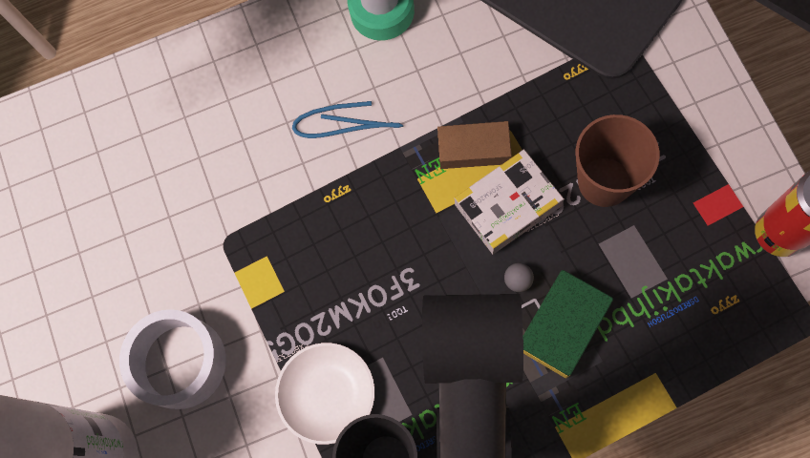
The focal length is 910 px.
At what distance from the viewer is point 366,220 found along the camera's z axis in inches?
38.18

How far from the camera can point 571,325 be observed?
896 mm

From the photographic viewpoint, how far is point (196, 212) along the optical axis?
98.7 cm

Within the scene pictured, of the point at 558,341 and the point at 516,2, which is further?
the point at 516,2

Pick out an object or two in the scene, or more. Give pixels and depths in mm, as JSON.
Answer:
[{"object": "cup", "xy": [614, 158], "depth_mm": 961}]

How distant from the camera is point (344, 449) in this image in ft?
2.70

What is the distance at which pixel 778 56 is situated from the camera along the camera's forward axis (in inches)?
67.72

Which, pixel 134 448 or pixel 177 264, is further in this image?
pixel 177 264

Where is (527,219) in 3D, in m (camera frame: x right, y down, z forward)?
(0.126, -0.009, 0.929)

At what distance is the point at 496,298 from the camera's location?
57.4 centimetres

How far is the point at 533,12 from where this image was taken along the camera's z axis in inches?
39.79

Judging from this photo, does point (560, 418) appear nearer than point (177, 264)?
Yes

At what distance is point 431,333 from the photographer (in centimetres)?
55.9

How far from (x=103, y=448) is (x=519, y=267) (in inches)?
17.07

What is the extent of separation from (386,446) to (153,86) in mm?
482

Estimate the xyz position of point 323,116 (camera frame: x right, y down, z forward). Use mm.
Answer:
(-90, -124, 1002)

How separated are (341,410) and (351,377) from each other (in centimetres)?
3.5

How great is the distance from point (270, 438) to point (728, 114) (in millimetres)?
591
